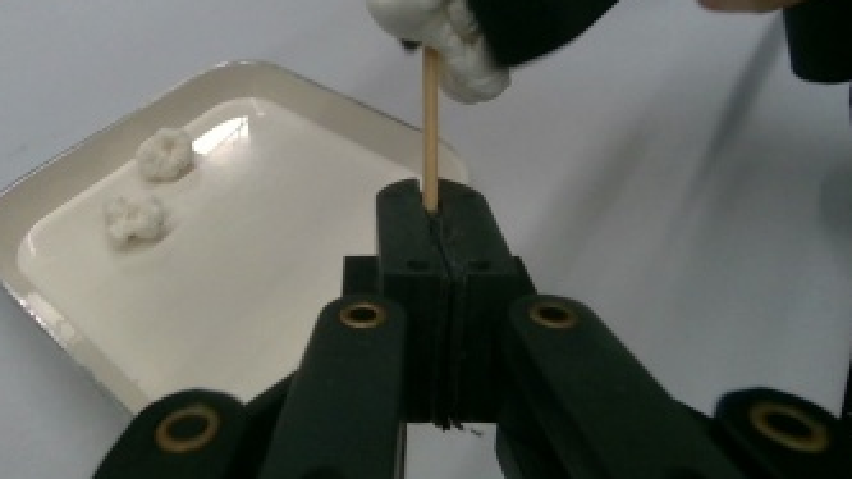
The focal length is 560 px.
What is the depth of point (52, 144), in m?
0.270
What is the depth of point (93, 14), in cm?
36.2
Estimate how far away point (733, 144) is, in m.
0.251
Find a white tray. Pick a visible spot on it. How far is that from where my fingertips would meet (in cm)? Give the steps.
Where the fingertips would meet: at (416, 231), depth: about 11.4 cm
White tray: at (182, 313), depth: about 19.7 cm
Ahead = object depth - fingertip depth = 19.7 - 11.4 = 8.3 cm
Right of the fingertips: about -7.6 cm
Down from the fingertips: about 3.5 cm
Straight-line distance = sqrt(ahead^2 + right^2 + down^2) = sqrt(8.3^2 + (-7.6)^2 + 3.5^2) = 11.8 cm
